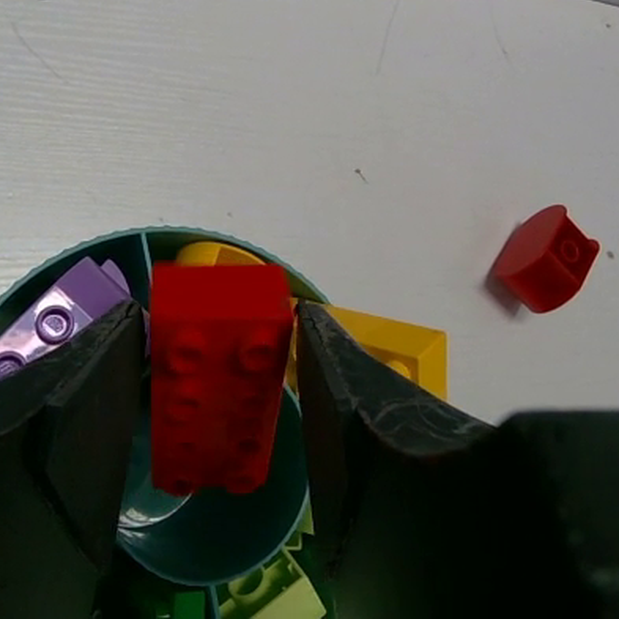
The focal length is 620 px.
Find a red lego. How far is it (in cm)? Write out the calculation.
Location: (222, 320)
Opposite edges: (151, 379), (282, 379)
Span in the image = 282 - 151 = 131 px
Actual span ≈ 3.0 cm
Depth = focal length · actual span / span in the image = 620 · 3.0 / 131 = 14.2 cm
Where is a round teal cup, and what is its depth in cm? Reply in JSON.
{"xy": [211, 536], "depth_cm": 18.2}
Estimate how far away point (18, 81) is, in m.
0.301
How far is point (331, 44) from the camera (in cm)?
38.3
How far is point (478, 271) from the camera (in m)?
0.379
